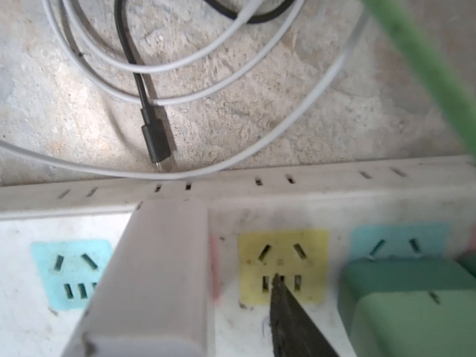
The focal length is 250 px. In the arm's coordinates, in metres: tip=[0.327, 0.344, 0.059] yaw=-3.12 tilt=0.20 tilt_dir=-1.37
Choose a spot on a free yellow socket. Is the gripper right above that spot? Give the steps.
Free yellow socket: pixel (290, 254)
Going straight down, the gripper lands at: (200, 233)
Offset right in the image: about 0.036 m
Offset up in the image: about 0.012 m (measured parallel to the ground, though from here the point appears below the landing spot)
Image right, in the arm's axes = (cos(yaw), sin(yaw)) = (cos(-3.12), sin(-3.12)) = (-1.000, -0.022)
Image up, in the arm's axes = (-sin(yaw), cos(yaw)) = (0.022, -1.000)
Move = offset right * image right + offset up * image up = 0.036 * (-1.000, -0.022) + 0.012 * (0.022, -1.000) = (-0.036, -0.013) m
Goal = tip + move = (0.327, 0.344) + (-0.036, -0.013) = (0.291, 0.331) m
Distance to move = sqrt((-0.036)^2 + (-0.013)^2) = 0.038 m
Lined up (within 0.02 m)? 0.038 >= 0.02, so no
